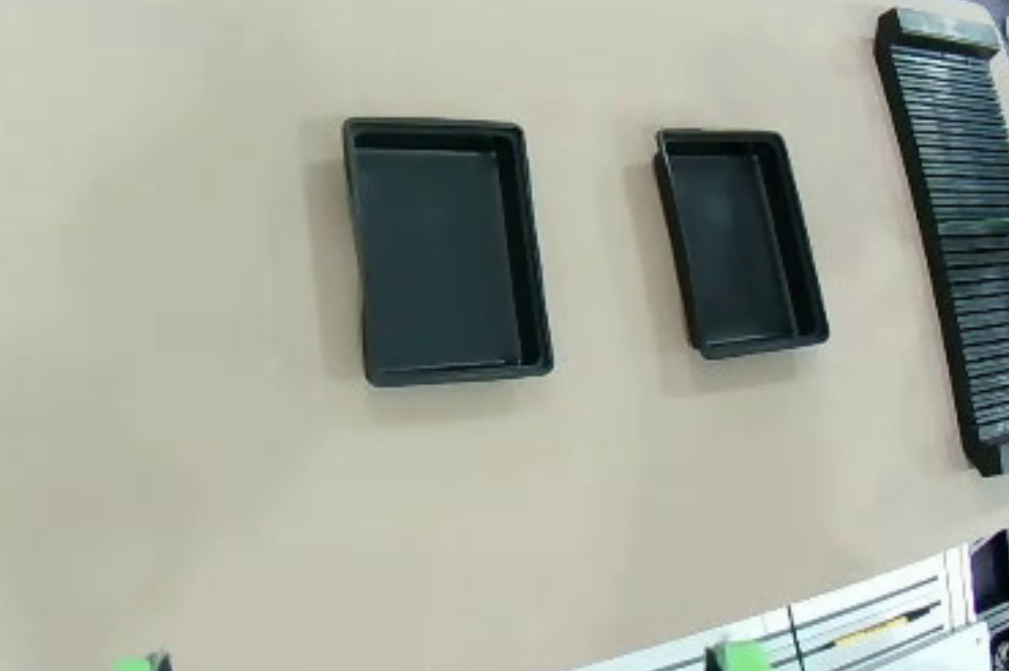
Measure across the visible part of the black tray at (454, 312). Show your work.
True span ≈ 18.7 cm
Edges: (436, 121), (460, 379)
Span in pixels = √((460 − 436)² + (379 − 121)²) = 259 px
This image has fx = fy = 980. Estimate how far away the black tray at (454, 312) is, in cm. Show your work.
Distance = focal length × true span ÷ span in pixels = 980 × 18.7 ÷ 259 = 70.8 cm
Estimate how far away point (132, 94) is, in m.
0.643
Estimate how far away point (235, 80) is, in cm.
67.2
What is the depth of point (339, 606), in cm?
64.3
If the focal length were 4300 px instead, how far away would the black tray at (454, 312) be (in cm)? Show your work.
Distance = focal length × true span ÷ span in pixels = 4300 × 18.7 ÷ 259 = 310.5 cm
